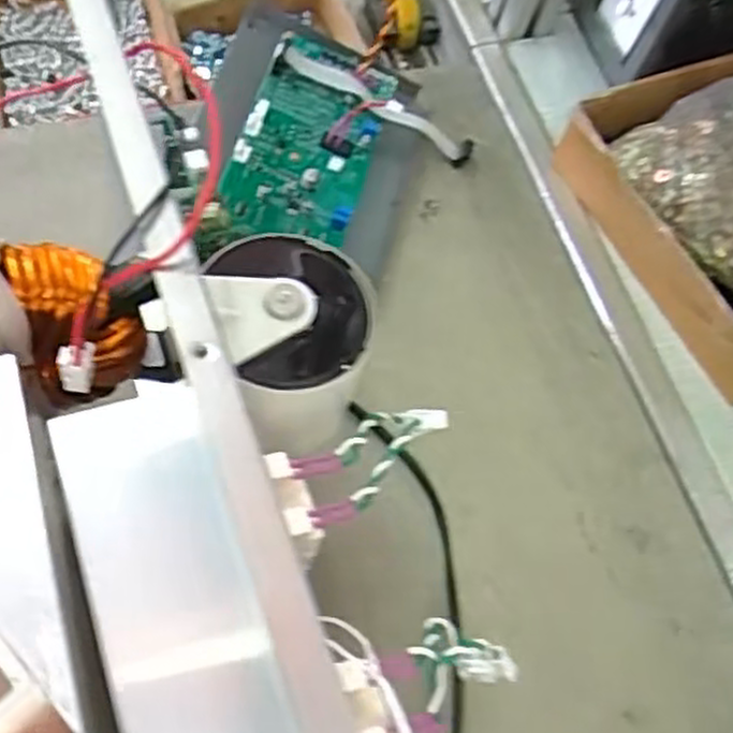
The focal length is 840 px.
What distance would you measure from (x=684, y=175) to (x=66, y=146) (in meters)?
0.404

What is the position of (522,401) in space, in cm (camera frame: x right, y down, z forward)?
(9.1, 2.3, 52.9)

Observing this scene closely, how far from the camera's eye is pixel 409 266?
0.564 meters

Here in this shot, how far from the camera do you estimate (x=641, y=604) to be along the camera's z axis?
489mm

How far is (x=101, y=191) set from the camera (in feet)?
1.884

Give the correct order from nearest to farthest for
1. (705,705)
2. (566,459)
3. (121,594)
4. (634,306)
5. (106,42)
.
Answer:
(121,594), (106,42), (705,705), (566,459), (634,306)

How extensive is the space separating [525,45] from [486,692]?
484 mm

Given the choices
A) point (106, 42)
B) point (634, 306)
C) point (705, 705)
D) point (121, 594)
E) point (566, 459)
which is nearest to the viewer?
point (121, 594)

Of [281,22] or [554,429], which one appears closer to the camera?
[554,429]

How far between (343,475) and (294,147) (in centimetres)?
30.6

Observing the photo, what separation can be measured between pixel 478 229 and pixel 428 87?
13.3cm

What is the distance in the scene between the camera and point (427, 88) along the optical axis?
0.647 m

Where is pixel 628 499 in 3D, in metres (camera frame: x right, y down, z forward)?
(0.150, 0.080, 0.518)

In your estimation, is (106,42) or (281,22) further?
(281,22)

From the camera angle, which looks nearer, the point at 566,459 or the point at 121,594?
the point at 121,594

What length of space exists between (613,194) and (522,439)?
179mm

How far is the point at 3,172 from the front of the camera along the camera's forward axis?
575 mm

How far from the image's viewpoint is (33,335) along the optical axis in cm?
33.4

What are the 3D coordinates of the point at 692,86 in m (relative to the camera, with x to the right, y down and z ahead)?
(0.210, -0.183, 0.600)

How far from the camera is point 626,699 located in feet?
1.521

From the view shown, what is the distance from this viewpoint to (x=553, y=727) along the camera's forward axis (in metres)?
0.452

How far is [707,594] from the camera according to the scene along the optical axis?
49.6 centimetres
